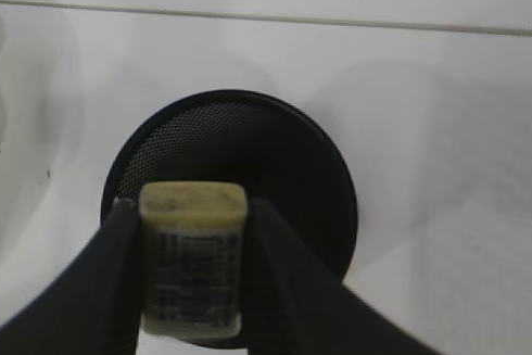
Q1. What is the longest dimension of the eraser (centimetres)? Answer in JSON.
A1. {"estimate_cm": 3.4}

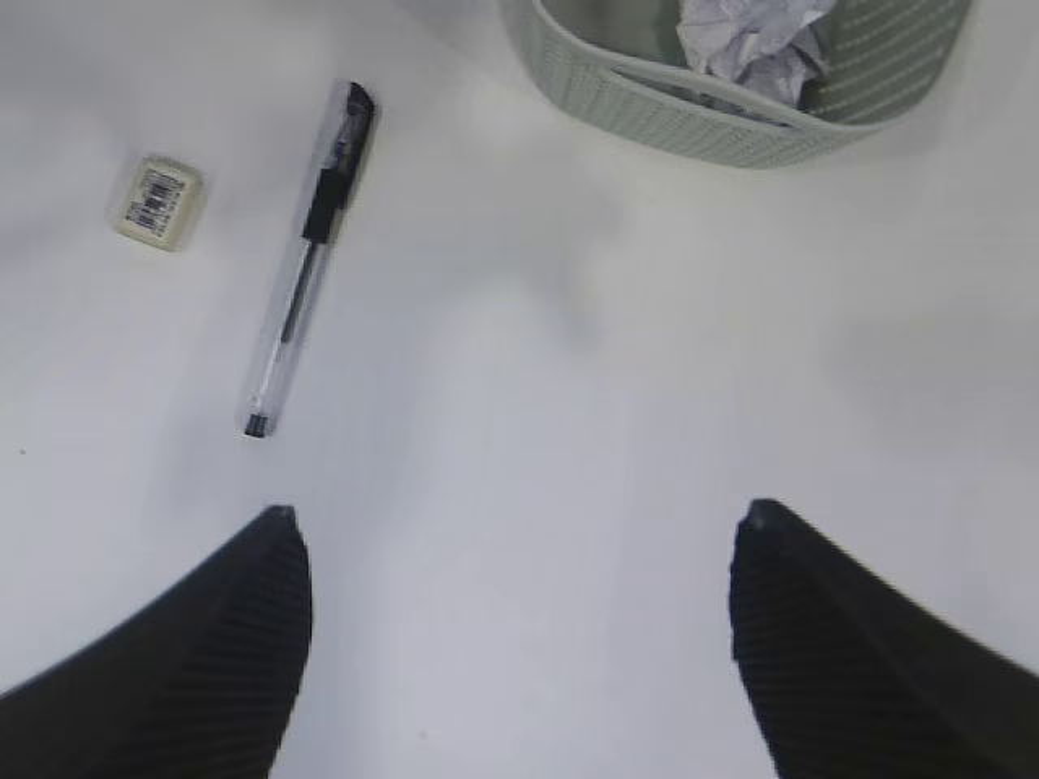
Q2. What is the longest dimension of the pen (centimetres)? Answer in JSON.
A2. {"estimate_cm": 15.0}

